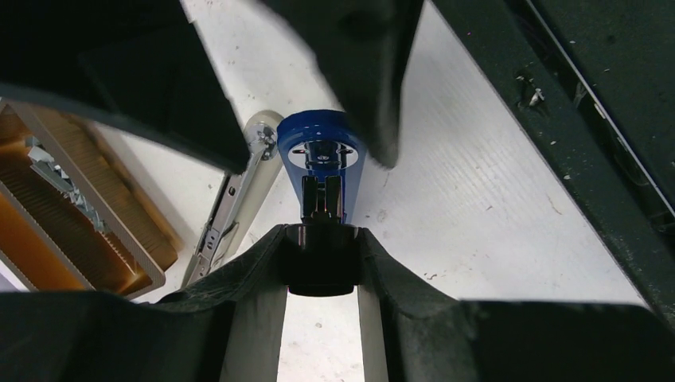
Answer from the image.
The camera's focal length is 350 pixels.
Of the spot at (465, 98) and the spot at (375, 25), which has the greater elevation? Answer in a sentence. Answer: The one that's higher is the spot at (375, 25).
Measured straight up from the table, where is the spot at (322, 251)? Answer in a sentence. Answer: The spot at (322, 251) is 5.2 inches above the table.
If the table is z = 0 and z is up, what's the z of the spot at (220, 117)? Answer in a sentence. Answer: The spot at (220, 117) is 4.2 inches above the table.
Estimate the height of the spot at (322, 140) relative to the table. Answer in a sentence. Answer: Measured up from the table, the spot at (322, 140) is at 4.1 inches.
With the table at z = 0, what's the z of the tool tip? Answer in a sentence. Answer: To bring its tips level with the table, the hand must descend 4.1 inches.
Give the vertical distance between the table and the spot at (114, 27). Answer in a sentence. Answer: The spot at (114, 27) is 5.5 inches above the table.
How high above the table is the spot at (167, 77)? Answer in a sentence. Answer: The spot at (167, 77) is 5.0 inches above the table.
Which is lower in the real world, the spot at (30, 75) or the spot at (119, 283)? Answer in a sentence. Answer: Of the spot at (30, 75) and the spot at (119, 283), the spot at (119, 283) is lower.
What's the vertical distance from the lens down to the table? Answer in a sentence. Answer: The camera is 8.7 inches above the table.
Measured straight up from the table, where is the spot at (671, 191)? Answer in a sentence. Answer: The spot at (671, 191) is 0.0 inches above the table.
